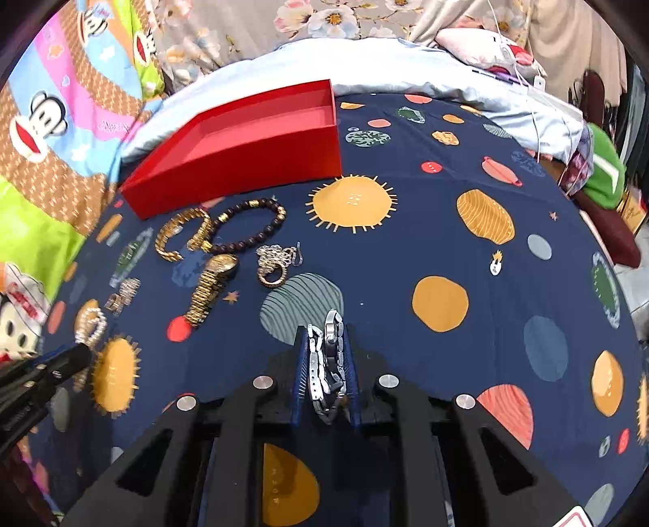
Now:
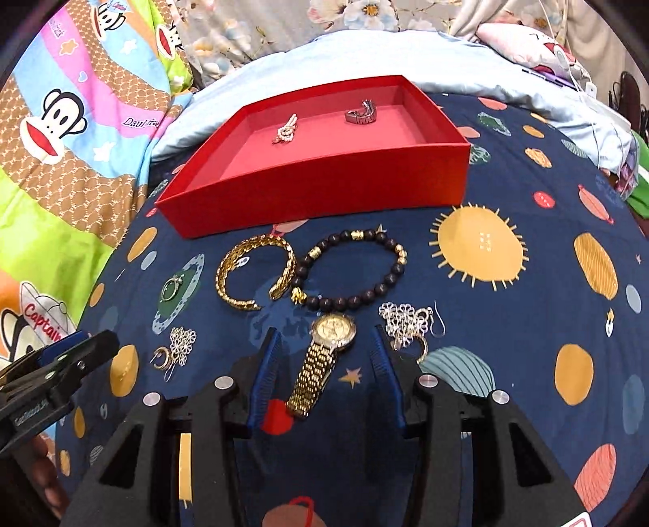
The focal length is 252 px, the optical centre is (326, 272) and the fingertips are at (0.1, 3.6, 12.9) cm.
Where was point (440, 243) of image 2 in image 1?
[314, 203]
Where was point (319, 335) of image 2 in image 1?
[209, 265]
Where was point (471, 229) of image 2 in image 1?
[344, 192]
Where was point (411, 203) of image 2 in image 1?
[299, 177]
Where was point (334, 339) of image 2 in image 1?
[219, 267]
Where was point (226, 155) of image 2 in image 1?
[177, 154]
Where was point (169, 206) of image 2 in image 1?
[128, 193]
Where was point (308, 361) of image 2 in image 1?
[200, 283]
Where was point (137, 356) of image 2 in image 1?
[96, 304]
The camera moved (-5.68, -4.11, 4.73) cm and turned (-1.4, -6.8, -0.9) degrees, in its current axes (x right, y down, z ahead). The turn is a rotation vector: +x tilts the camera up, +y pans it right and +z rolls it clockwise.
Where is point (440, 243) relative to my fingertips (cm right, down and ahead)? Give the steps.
Match in image 1: (314, 203)
Lens distortion: too large to triangulate
Depth: about 14.6 cm
Right of the camera: about 7.2 cm
Down from the camera: about -1.8 cm
Offset = (right, down, depth) - fingertips = (7.2, -1.8, 14.6) - (0.1, 3.6, 12.9) = (7.1, -5.4, 1.7) cm
Is that point where the fingertips would close? no
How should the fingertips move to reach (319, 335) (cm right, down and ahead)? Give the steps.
Match in image 1: (209, 265)
Lens distortion: small
With the camera's turn undone = (209, 265) rotated by (1.4, 6.8, 0.9) degrees = (244, 258)
Shift in y = 258 - 335 = -77 px
Pixels from centre = 258 - 272 = -14 px
Depth = (focal length * move down - pixels from centre * move ahead) / shift = (252 * (-4.11) - (-14) * 4.73) / (-77) = (-1035.72 - (-66.22)) / (-77) = -969.5 / (-77) = 12.6 cm
Right of the camera = (x - centre x) * depth / focal length = (319 - 326) * 12.6 / 252 = -0.4 cm
Down from the camera = (y - centre y) * depth / focal length = (335 - 272) * 12.6 / 252 = 3.1 cm
Offset = (right, down, depth) - fingertips = (-0.4, 3.1, 12.6) - (0.1, 3.6, 12.9) = (-0.5, -0.5, -0.3) cm
Is that point where the fingertips would close? yes
